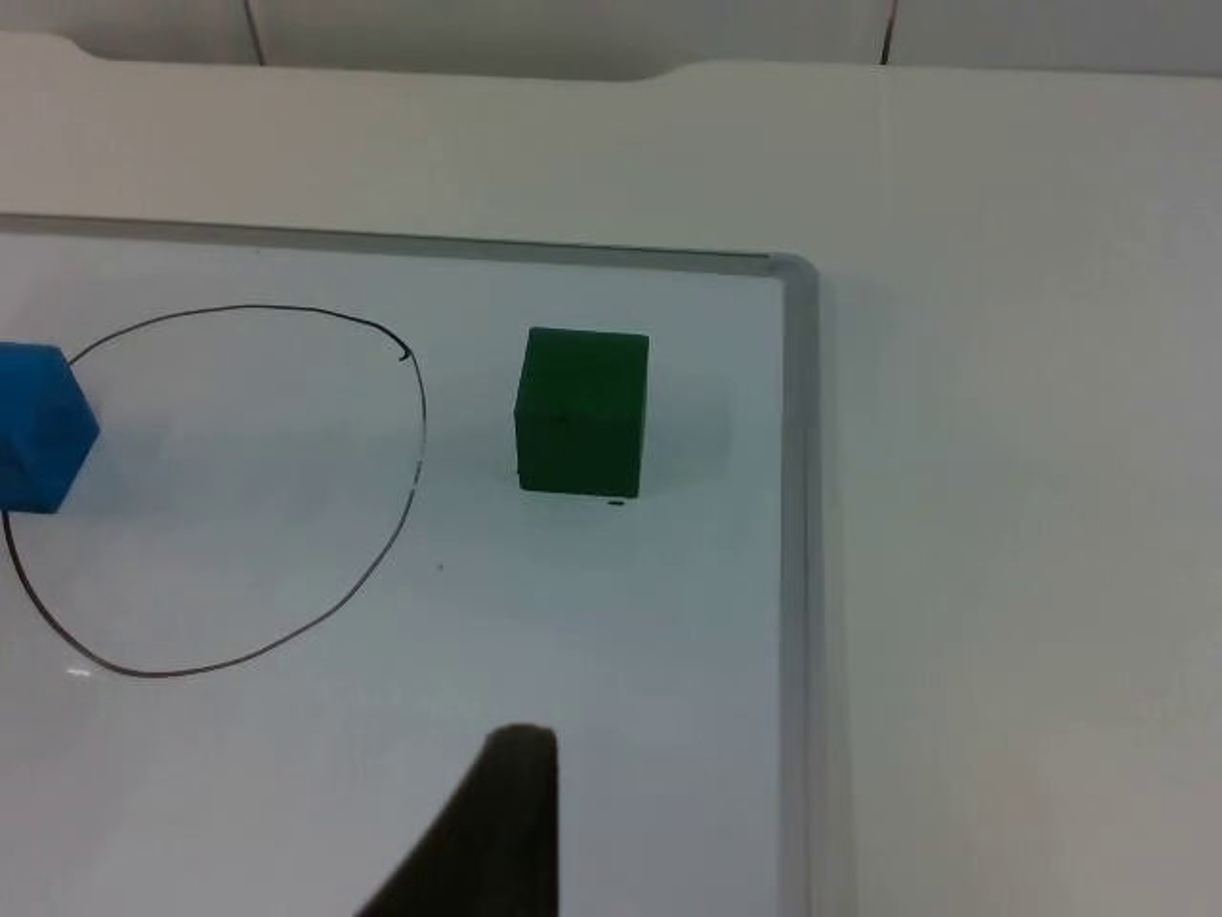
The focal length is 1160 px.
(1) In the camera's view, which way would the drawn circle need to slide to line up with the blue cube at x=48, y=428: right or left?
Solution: left
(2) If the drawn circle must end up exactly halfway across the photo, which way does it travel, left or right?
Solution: right
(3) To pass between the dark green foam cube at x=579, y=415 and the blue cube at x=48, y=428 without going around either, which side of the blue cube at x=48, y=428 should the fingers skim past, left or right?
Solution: right
